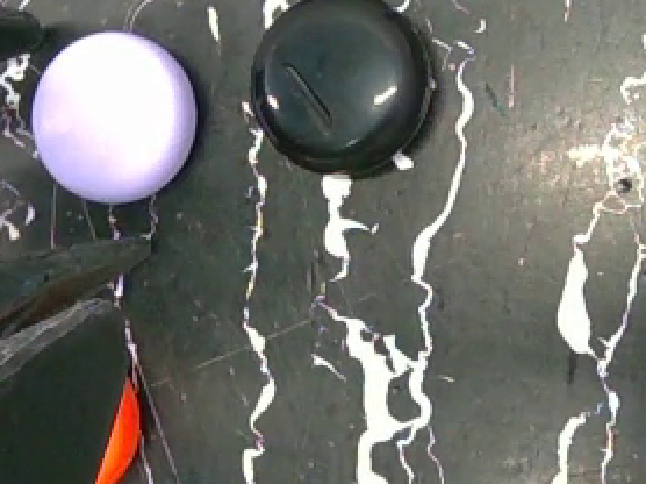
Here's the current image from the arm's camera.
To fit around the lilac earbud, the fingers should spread 4.8 centimetres.
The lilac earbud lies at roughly 25.4 centimetres from the camera.
